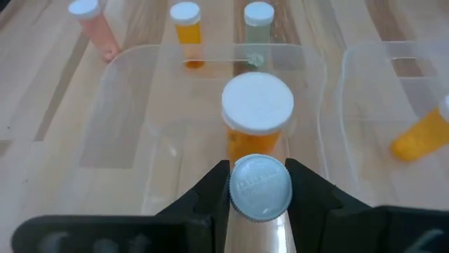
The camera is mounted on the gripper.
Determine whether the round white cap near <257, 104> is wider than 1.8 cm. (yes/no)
Yes
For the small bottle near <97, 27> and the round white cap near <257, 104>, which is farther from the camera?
The small bottle
